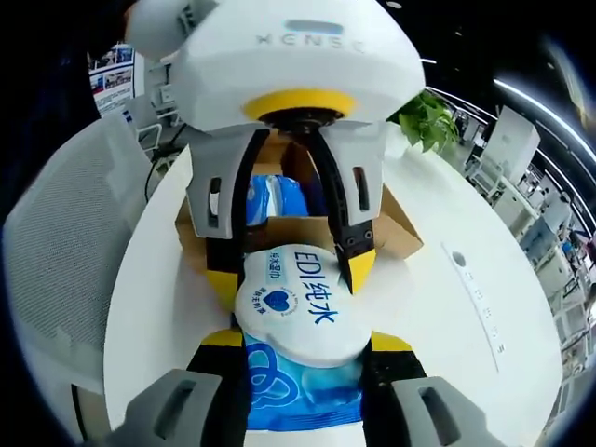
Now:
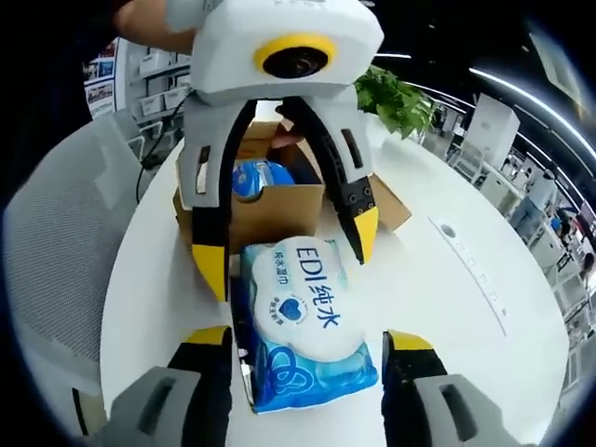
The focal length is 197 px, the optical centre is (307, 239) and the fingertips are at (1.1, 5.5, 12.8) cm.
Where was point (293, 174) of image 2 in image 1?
[305, 191]
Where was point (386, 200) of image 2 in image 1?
[397, 233]
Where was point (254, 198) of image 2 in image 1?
[260, 226]
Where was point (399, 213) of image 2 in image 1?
[410, 244]
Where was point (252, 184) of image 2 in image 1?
[260, 205]
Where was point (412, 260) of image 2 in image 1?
[417, 291]
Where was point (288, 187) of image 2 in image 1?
[293, 218]
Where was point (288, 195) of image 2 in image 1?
[292, 224]
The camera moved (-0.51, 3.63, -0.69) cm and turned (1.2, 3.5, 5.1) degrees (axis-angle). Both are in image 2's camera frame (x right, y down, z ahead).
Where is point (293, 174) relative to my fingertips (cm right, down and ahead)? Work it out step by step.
Match in image 1: (305, 191)
Lens distortion: too large to triangulate
Depth by eye ≈ 28.3 cm
Right of the camera ≈ -2.1 cm
Down from the camera ≈ -9.8 cm
From the fingertips = (right, down, depth) - fingertips = (-2.1, -9.8, 28.3) - (1.1, 5.5, 12.8) = (-3.2, -15.3, 15.5) cm
Is that point where the fingertips would close? no
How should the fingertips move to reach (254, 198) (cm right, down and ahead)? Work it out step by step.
Match in image 1: (260, 226)
Lens distortion: small
Without the rotation = (260, 226) rotated by (-1.2, -3.5, -5.1) degrees = (246, 235)
Parallax in y = 235 - 198 = 37 px
Pixels from centre = 235 - 239 = -4 px
Depth = (focal length · move down - pixels from centre · move ahead) / parallax = (197 · 3.63 - (-4) · (-0.69)) / 37 = (715.11 - 2.76) / 37 = 712.35 / 37 = 19.3 cm
Right of the camera ≈ -5.4 cm
Down from the camera ≈ -4.1 cm
From the fingertips = (right, down, depth) - fingertips = (-5.4, -4.1, 19.3) - (1.1, 5.5, 12.8) = (-6.5, -9.6, 6.5) cm
Is that point where the fingertips would close? no
